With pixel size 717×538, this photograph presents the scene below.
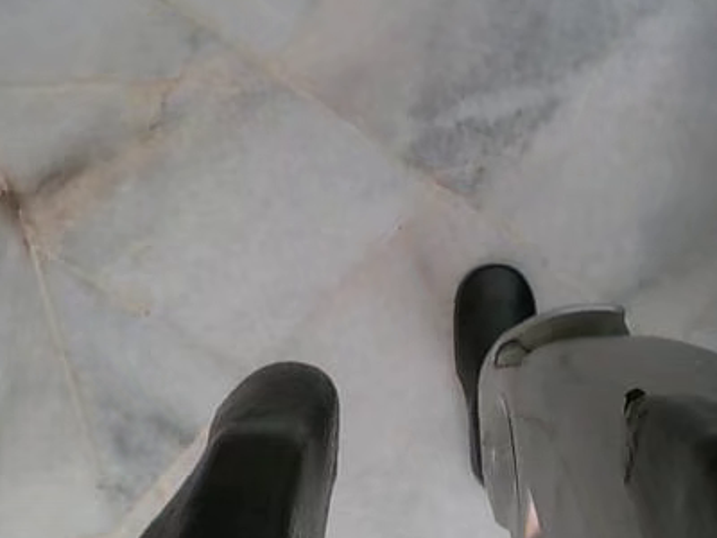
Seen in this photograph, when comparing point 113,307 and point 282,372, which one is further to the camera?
point 113,307

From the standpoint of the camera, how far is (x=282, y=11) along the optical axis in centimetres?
63.9

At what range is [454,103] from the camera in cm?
62.4

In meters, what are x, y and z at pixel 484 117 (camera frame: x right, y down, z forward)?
(0.107, -0.127, 0.622)

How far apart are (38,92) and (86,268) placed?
15.6 centimetres

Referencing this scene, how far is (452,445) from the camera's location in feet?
2.07

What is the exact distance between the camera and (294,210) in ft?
2.10

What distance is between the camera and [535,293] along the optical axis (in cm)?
62.0

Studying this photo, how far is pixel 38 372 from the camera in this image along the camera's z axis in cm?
67.6

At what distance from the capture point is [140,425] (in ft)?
2.19

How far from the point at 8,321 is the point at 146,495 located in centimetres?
20.0

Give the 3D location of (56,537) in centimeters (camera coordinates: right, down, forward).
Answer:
(-28.1, 25.0, 68.1)

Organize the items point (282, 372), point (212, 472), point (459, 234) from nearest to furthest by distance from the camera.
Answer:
1. point (212, 472)
2. point (282, 372)
3. point (459, 234)

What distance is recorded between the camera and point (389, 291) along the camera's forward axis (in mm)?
634

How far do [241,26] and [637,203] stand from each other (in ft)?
1.21

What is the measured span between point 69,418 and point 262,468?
2.191 ft

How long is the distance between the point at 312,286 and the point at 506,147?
0.20m

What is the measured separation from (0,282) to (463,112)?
436mm

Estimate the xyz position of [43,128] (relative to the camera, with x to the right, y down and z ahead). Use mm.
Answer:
(-272, -121, 667)

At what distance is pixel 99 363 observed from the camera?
668 millimetres

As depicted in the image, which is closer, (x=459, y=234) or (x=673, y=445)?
(x=673, y=445)

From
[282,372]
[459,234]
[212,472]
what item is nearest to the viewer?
[212,472]
